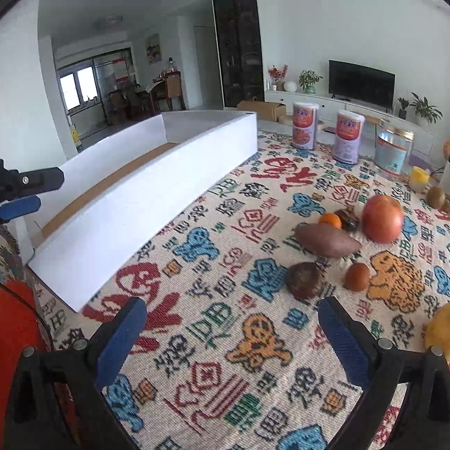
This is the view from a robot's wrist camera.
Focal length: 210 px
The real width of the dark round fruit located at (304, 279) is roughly 3.7 cm.
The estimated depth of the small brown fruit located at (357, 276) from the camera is 19.3 cm.
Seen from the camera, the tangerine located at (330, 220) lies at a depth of 25.2 cm.
